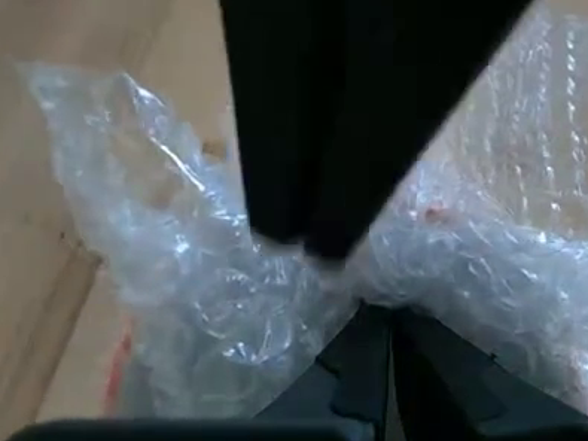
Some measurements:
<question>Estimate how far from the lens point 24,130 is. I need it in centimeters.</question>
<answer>23.7 cm.</answer>
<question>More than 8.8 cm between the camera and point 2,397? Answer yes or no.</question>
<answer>Yes.</answer>
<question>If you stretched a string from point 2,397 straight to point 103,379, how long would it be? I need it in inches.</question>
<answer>1.4 in.</answer>
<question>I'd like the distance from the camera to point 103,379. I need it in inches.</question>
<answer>7.3 in.</answer>
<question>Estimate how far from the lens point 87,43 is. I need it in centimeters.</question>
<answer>25.9 cm.</answer>
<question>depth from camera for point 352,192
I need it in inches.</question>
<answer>2.7 in.</answer>
